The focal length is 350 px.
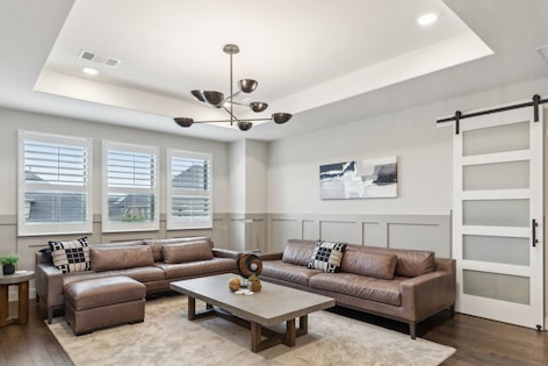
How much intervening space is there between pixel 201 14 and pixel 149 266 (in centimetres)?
356

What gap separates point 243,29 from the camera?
11.2 feet

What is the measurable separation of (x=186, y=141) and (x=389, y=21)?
174 inches

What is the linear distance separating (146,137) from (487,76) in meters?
5.11

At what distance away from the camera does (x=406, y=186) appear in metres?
4.93

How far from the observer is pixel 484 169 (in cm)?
418

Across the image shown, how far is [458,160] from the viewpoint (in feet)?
14.3

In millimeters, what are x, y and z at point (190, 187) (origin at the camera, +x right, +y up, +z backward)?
(-1594, -104, -6720)

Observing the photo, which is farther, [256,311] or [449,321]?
[449,321]

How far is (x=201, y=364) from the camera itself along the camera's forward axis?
111 inches

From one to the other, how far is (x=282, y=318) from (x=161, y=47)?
9.71ft

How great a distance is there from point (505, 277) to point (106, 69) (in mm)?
5271

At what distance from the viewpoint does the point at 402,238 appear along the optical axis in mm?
4909

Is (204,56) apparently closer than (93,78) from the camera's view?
Yes

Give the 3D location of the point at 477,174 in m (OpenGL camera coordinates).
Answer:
(2.46, 0.09, -4.23)

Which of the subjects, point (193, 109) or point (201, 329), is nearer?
point (201, 329)

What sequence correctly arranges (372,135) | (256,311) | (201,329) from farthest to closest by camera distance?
(372,135) → (201,329) → (256,311)

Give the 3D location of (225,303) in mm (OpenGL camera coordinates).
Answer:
(-462, -1161, -3269)

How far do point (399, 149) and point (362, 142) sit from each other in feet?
2.14

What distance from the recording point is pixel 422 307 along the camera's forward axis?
3.49 metres

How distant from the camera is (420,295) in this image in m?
3.48

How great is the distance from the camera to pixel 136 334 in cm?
351

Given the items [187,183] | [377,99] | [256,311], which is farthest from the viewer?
[187,183]
